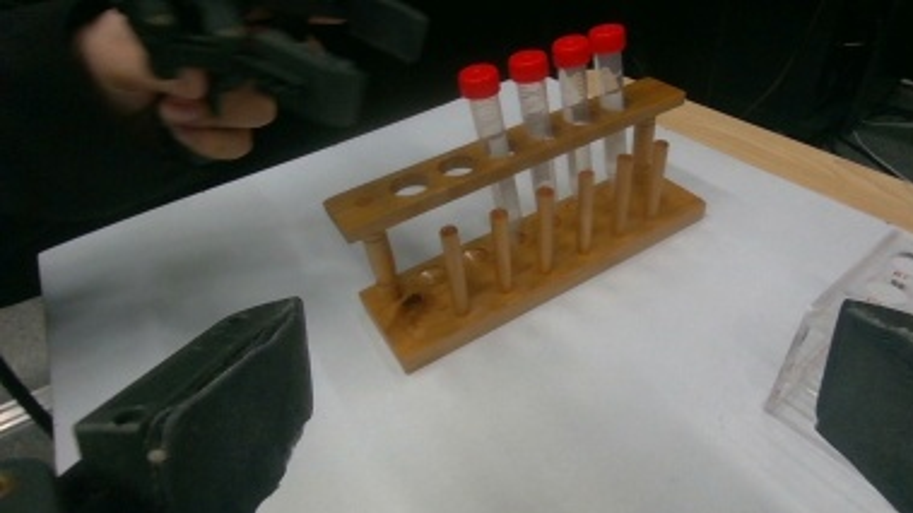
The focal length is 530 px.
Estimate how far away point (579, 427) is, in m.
0.27
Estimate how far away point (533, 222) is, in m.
0.37
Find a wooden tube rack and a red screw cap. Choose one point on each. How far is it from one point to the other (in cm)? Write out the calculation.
Wooden tube rack: at (437, 304), depth: about 31.7 cm
Red screw cap: at (480, 75), depth: about 27.0 cm
Offset in the image plane: about 12.3 cm
Depth offset = 31.7 - 27.0 = 4.7 cm
Total distance = sqrt(offset in the image plane^2 + depth offset^2) = sqrt(12.3^2 + 4.7^2) = 13.2 cm
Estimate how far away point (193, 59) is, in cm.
19.4
